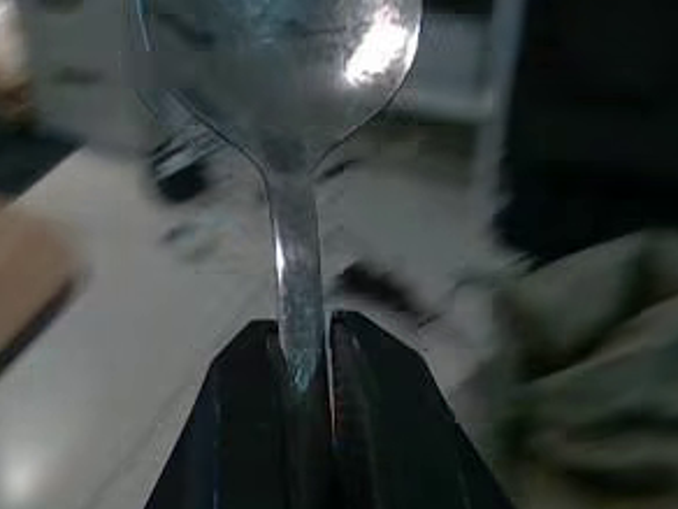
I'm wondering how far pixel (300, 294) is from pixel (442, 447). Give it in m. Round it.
0.04 m
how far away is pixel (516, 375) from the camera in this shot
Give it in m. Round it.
0.61 m
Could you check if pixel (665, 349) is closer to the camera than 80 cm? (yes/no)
Yes
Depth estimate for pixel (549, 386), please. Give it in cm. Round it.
59 cm
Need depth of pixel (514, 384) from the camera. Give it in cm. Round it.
60 cm
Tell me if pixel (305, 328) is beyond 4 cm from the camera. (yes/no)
Yes
